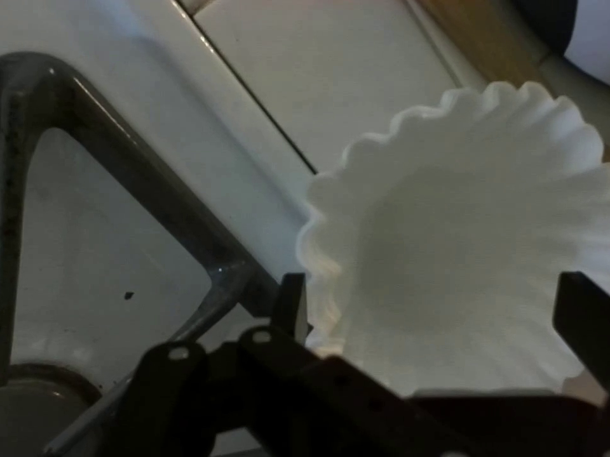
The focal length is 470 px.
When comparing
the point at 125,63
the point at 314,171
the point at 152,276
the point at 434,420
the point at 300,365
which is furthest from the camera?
the point at 152,276

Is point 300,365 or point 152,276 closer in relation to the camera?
point 300,365

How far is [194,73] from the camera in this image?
193 millimetres

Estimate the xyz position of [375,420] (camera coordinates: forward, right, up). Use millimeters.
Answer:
(79, 12, -33)

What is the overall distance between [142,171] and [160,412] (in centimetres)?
12.4

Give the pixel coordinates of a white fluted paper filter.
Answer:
(477, 209)

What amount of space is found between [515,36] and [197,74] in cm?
14.8

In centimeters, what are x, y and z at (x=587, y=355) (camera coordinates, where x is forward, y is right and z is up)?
(13.2, 8.4, -3.8)

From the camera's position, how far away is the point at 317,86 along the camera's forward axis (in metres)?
0.206

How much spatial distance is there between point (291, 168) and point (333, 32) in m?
0.062

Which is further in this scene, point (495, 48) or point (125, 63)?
point (495, 48)

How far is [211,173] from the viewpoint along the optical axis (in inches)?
8.07

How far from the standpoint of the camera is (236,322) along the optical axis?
0.233 m

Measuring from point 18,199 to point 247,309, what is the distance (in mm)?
99

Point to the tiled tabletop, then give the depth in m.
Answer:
[318, 70], 0.204 m

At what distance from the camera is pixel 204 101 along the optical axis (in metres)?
0.196

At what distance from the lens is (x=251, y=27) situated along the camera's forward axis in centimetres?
19.6

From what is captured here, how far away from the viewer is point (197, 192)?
206mm

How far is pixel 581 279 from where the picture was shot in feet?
0.459
